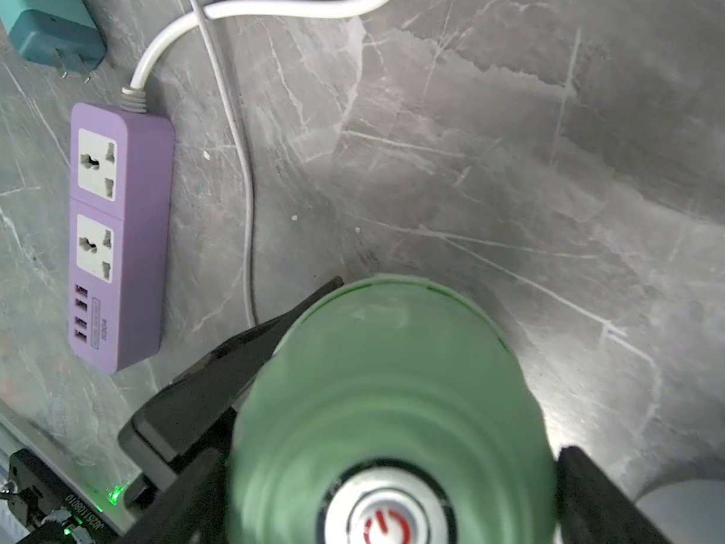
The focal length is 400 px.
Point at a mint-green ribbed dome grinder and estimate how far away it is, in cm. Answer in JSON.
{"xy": [390, 477], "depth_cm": 8.0}
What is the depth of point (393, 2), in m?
0.18
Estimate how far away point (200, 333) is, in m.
0.27
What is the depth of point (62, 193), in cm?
30.0
